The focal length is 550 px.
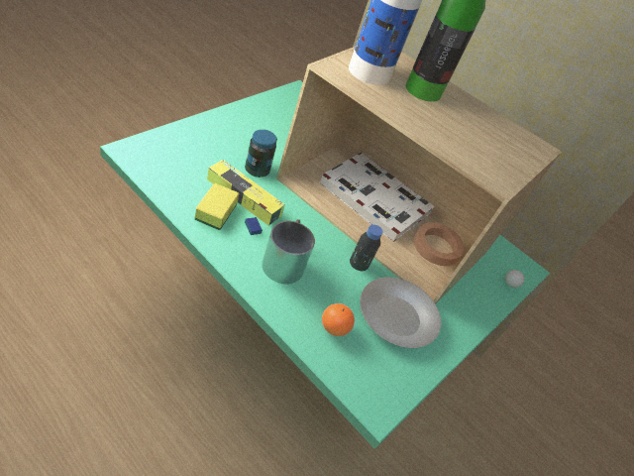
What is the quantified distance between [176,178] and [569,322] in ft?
5.299

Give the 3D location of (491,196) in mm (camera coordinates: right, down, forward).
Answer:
(383, -91, 1242)

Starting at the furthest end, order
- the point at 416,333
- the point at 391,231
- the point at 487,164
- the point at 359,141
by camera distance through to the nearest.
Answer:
1. the point at 359,141
2. the point at 391,231
3. the point at 416,333
4. the point at 487,164

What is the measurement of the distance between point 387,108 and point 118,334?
1.046 meters

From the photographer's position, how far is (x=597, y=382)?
1.970 meters

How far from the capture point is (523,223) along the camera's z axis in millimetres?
1588

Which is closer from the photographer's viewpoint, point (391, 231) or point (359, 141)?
point (391, 231)

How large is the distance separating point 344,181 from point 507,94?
0.517m

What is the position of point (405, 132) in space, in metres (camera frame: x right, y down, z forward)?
(0.160, -0.191, 1.014)

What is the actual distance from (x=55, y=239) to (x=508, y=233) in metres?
1.414

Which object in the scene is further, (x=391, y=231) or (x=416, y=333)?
(x=391, y=231)

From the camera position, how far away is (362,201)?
4.182ft

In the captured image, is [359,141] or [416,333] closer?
[416,333]

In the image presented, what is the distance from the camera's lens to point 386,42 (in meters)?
1.034

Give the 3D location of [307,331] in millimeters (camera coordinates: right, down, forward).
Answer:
(-18, 175, 1033)

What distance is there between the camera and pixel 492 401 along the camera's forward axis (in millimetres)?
1799

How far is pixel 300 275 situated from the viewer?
3.608 feet

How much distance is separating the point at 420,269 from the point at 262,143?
44.2cm

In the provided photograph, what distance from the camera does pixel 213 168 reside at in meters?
1.214

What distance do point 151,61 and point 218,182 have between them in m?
1.639

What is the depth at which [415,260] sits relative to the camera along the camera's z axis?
1.229 metres

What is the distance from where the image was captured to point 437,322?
1.106 m

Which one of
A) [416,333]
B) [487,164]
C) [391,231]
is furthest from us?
[391,231]
